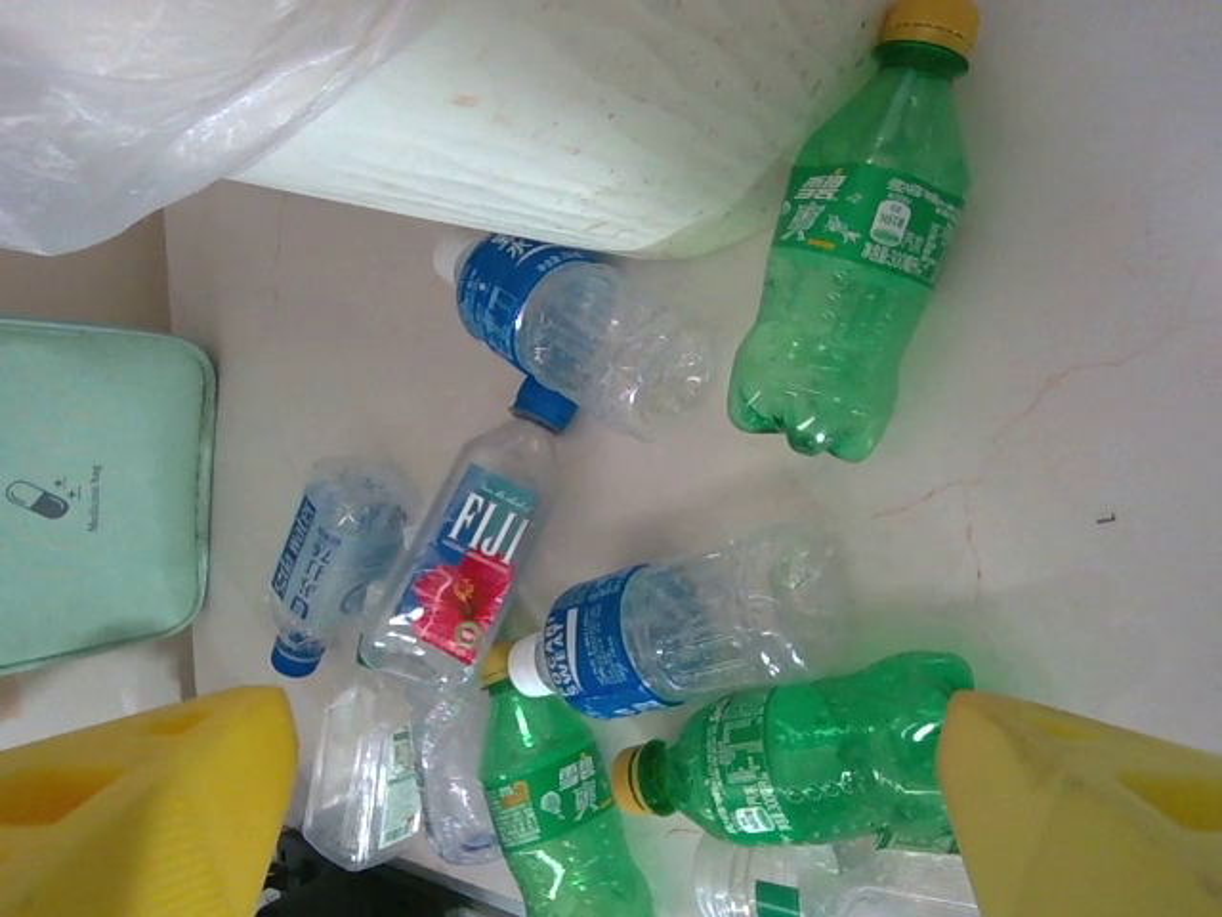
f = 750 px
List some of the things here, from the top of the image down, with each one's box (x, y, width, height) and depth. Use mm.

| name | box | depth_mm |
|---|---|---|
| green plastic bottle | [727, 0, 253, 462] | 247 |
| clear plastic bag | [0, 0, 441, 254] | 128 |
| clear plastic bottle | [435, 231, 277, 208] | 323 |
| clear bottle blue label | [456, 235, 138, 138] | 343 |
| mint green medicine bag | [0, 319, 216, 355] | 564 |
| clear plastic bottle | [359, 376, 218, 340] | 349 |
| clear plastic bottle | [267, 458, 151, 220] | 449 |
| clear bottle blue label | [399, 464, 139, 201] | 350 |
| clear bottle blue label | [271, 489, 136, 134] | 452 |
| clear plastic bottle | [510, 523, 340, 195] | 273 |
| clear bottle blue label | [542, 565, 136, 153] | 315 |
| green plastic bottle | [479, 644, 176, 273] | 348 |
| green plastic bottle | [615, 651, 359, 199] | 265 |
| clear plastic bottle | [304, 667, 118, 204] | 437 |
| clear plastic bottle | [418, 692, 82, 173] | 397 |

